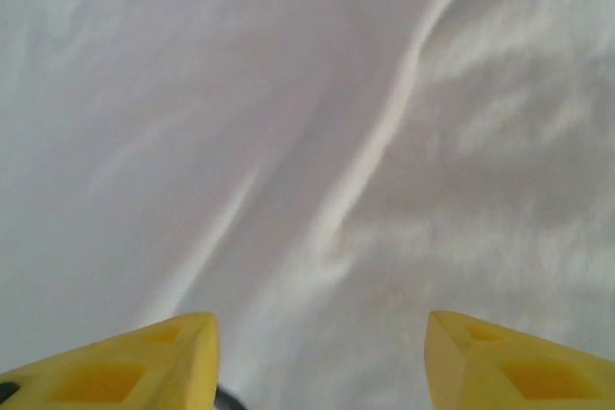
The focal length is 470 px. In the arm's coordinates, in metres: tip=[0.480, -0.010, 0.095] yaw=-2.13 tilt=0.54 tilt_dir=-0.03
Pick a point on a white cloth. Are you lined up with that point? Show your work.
White cloth: pixel (317, 111)
Where the gripper would land: (384, 257)
Error right in the image ≈ -0.024 m
Error up in the image ≈ 0.053 m
Image right, in the arm's axes = (cos(yaw), sin(yaw)) = (cos(-2.13), sin(-2.13)) = (-0.531, -0.848)
Image up, in the arm's axes = (-sin(yaw), cos(yaw)) = (0.848, -0.531)
Move = error right * image right + error up * image up = -0.024 * (-0.531, -0.848) + 0.053 * (0.848, -0.531) = (0.058, -0.008) m
Target = tip + move = (0.480, -0.010) + (0.058, -0.008) = (0.538, -0.018) m
Length of the move = sqrt(0.058^2 + (-0.008)^2) = 0.059 m
Lined up (within 0.02 m)? 0.059 >= 0.02, so no
